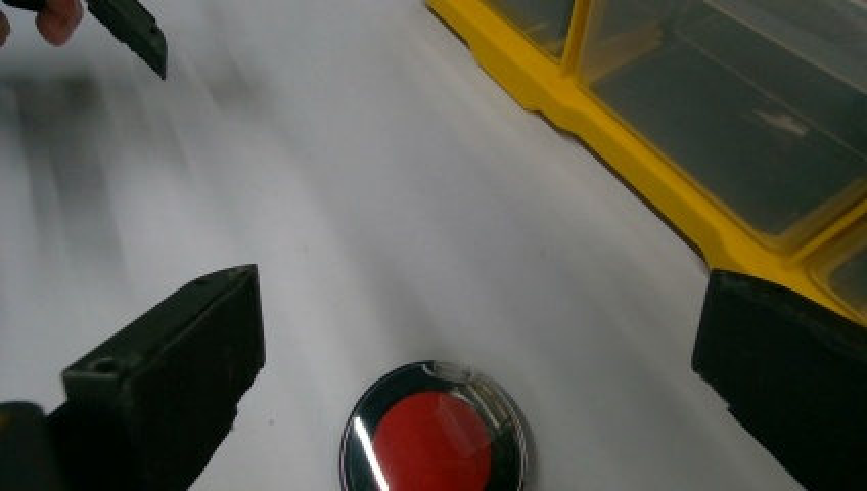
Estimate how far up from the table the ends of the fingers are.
About 7.0 cm
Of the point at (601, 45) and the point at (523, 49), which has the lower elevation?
The point at (523, 49)
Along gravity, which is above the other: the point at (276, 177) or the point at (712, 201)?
The point at (712, 201)
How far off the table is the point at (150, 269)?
About 0.0 cm
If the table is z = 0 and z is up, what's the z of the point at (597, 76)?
About 3.6 cm
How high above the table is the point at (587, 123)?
About 1.9 cm
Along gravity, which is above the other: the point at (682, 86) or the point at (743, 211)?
The point at (682, 86)
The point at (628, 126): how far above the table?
About 2.5 cm
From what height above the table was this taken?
About 17.0 cm
